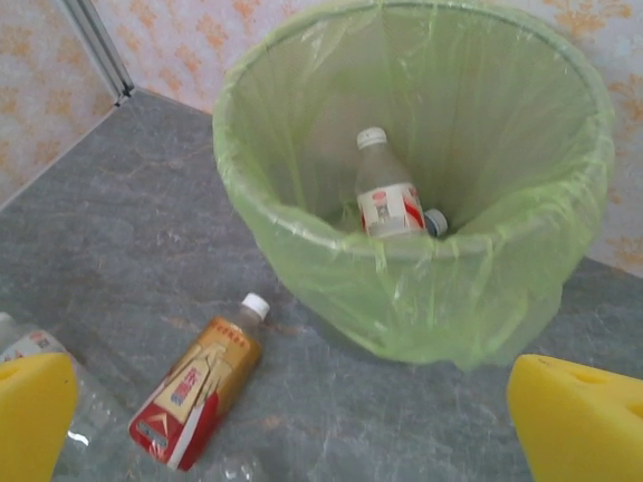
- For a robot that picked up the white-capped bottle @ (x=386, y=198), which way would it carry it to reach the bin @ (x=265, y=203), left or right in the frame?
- left
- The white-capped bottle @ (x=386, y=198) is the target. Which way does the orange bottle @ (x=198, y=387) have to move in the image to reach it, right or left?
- right
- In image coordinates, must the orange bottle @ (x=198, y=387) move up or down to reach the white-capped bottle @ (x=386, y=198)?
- up
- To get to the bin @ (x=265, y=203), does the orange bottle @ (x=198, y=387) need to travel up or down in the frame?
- up
